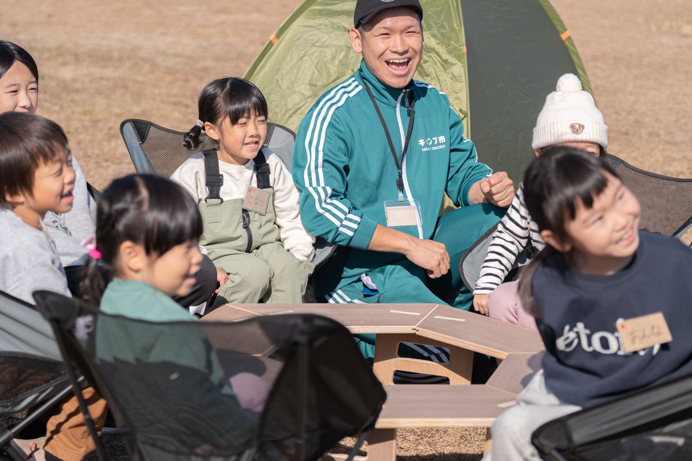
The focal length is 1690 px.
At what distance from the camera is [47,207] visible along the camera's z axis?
189 inches

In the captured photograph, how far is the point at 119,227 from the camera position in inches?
153

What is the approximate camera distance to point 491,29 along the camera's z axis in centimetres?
960

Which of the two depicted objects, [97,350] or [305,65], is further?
[305,65]

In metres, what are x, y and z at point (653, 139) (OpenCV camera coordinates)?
(2.68, -0.79, 14.76)

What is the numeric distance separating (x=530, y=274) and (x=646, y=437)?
81 cm

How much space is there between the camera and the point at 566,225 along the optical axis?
3.95m

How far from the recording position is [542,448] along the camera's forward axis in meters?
3.50

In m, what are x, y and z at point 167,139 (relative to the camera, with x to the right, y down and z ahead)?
(-0.79, -0.40, 7.49)

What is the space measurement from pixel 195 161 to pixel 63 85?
34.7ft

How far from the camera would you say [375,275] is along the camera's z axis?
669 centimetres

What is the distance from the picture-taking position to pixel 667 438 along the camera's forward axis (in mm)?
3576

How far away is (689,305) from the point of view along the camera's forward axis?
154 inches

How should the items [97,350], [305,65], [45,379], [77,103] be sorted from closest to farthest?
[97,350] < [45,379] < [305,65] < [77,103]

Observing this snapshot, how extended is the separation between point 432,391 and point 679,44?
19.7 meters

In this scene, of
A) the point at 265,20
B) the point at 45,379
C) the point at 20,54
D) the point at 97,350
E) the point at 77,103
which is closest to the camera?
the point at 97,350

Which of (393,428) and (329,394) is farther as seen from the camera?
(393,428)

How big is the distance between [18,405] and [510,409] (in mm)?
1353

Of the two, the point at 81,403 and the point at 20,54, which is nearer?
the point at 81,403

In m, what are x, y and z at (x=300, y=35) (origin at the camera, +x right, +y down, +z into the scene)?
(-0.26, -1.10, 9.51)

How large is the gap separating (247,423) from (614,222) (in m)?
0.97

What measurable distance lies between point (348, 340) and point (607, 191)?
723mm

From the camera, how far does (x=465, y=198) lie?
283 inches
